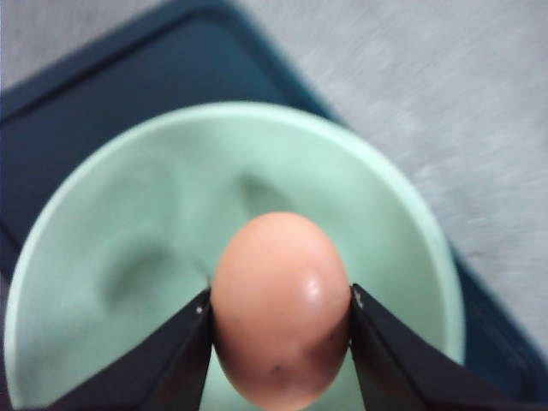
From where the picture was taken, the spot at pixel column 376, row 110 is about 206mm away.
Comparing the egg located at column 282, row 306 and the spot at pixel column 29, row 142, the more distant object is the spot at pixel column 29, row 142.
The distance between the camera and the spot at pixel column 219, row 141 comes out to 144mm.
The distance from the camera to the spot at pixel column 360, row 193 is 145mm.
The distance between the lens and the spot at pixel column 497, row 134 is 211mm.
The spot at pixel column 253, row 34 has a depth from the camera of 204mm.
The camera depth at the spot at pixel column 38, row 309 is 120mm.
